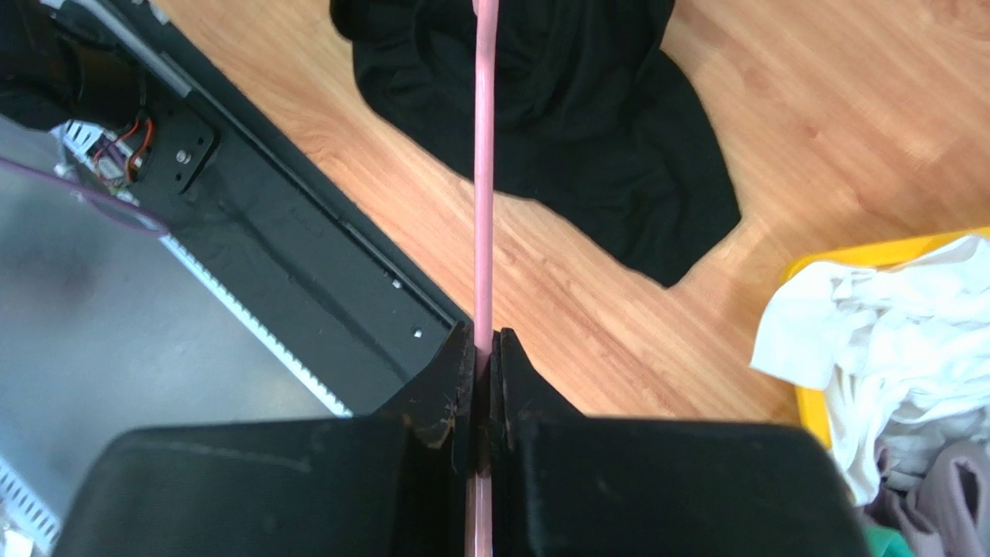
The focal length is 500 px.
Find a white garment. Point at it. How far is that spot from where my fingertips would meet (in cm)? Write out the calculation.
Where the fingertips would meet: pixel (486, 334), depth ≈ 14.9 cm
White garment: pixel (871, 335), depth ≈ 27.4 cm
Forward = object depth - fingertip depth = 27.4 - 14.9 = 12.5 cm
Right of the fingertips ≈ 21.3 cm
Down from the fingertips ≈ 1.5 cm
Straight-line distance = sqrt(forward^2 + right^2 + down^2) = sqrt(12.5^2 + 21.3^2 + 1.5^2) = 24.7 cm
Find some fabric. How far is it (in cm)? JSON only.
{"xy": [606, 145], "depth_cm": 33.6}
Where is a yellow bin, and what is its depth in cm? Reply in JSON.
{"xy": [885, 254], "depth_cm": 27.3}
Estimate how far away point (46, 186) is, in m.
0.487
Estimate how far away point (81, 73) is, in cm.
37.9
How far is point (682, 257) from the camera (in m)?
0.346
